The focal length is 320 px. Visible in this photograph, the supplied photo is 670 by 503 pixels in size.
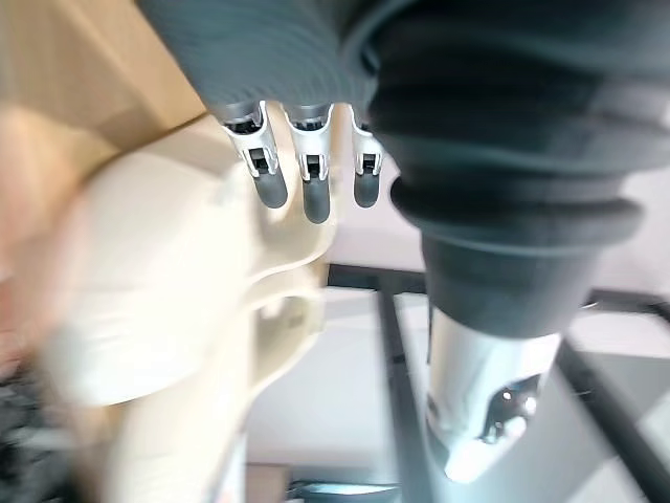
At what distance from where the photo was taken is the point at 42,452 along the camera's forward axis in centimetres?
14.3

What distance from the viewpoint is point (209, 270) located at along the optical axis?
122 millimetres

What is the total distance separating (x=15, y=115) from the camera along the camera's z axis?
65mm

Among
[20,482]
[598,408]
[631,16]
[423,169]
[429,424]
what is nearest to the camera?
[631,16]

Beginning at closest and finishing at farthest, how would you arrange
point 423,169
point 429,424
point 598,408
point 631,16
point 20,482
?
1. point 631,16
2. point 423,169
3. point 429,424
4. point 20,482
5. point 598,408

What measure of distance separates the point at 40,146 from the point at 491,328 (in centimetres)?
10.6

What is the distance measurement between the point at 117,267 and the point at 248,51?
2.64 inches

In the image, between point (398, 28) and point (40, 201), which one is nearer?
point (398, 28)

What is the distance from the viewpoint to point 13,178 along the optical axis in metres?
0.067

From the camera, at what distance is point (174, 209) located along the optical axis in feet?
0.355

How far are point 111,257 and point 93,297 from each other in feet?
0.038

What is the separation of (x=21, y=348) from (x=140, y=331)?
51 mm

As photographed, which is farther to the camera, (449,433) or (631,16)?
(449,433)

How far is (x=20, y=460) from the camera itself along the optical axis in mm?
142

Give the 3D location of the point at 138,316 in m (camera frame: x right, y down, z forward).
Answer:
(-0.060, 0.016, 0.092)

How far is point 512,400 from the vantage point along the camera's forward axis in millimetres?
65

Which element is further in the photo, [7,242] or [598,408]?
[598,408]

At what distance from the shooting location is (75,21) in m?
0.075

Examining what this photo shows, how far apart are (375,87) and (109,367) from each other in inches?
3.88

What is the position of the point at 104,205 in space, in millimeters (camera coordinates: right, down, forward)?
(-68, -16, 90)

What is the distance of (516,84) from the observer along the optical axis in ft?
0.146

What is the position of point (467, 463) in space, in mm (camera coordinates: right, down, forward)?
(27, 45, 70)

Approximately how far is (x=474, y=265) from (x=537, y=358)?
0.077ft
